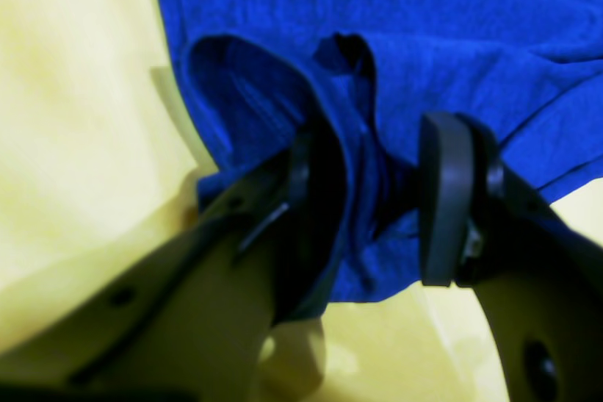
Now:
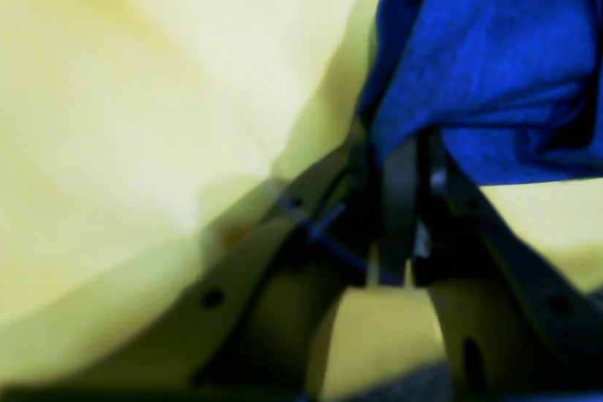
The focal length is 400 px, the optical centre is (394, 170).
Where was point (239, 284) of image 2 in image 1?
on the gripper
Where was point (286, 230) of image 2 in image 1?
on the gripper
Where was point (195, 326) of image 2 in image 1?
on the gripper
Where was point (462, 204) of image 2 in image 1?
on the gripper
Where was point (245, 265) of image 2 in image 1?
on the gripper
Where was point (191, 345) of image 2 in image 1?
on the gripper
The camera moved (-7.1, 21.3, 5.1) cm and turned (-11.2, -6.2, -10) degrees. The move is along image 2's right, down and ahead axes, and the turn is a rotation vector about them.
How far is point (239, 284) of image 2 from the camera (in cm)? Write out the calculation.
Same point in image 1: it moves with the camera, so can't triangulate
Depth ≈ 6.5 cm
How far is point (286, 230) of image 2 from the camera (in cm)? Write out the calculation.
Same point in image 1: it moves with the camera, so can't triangulate
Depth ≈ 7.8 cm
